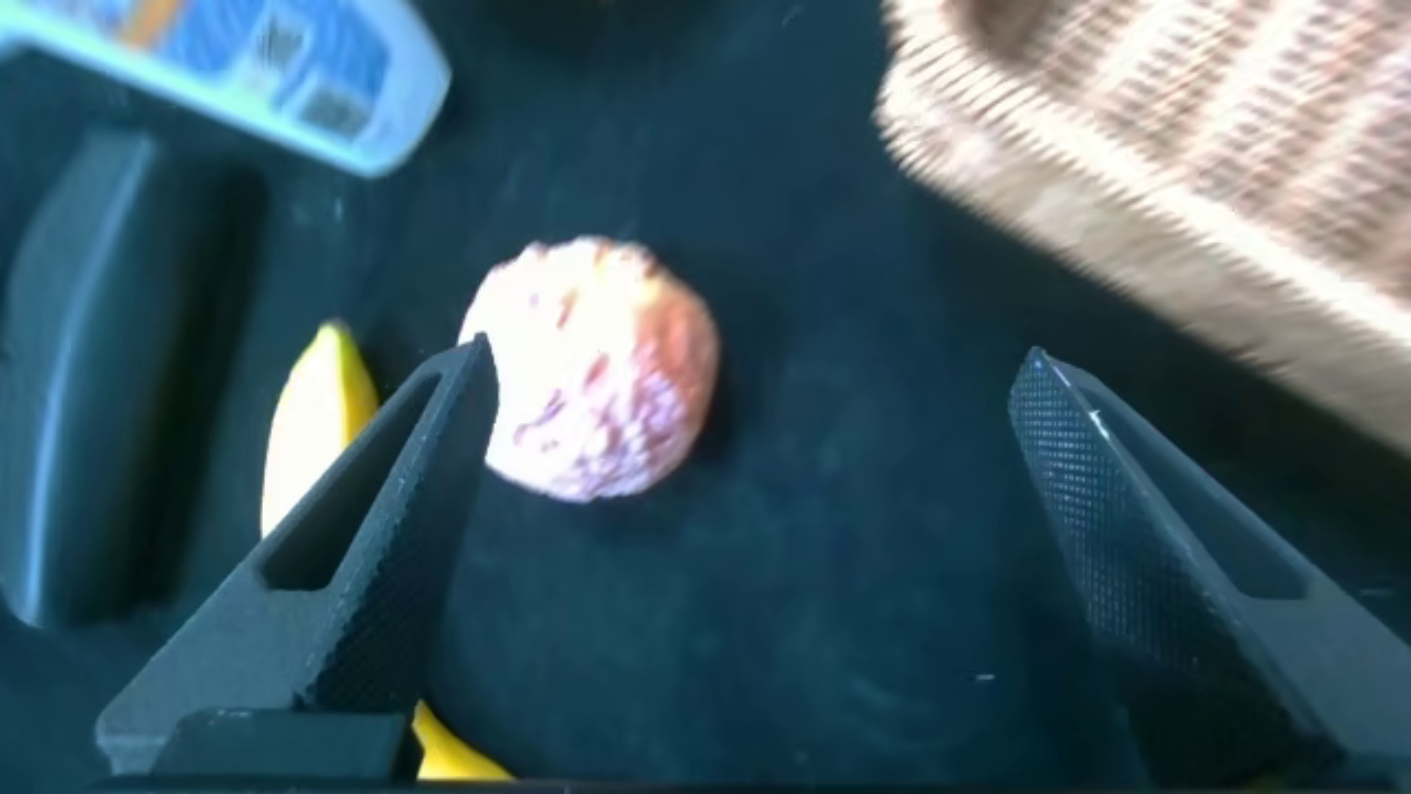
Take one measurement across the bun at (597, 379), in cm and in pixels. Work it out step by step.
Real size: about 7.2 cm
Edge pixels: (568, 243), (623, 495)
Size in the image = sqrt((623 - 568)^2 + (495 - 243)^2) = 258 px
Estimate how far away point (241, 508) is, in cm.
26.4
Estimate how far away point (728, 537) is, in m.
0.226
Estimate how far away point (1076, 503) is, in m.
0.106
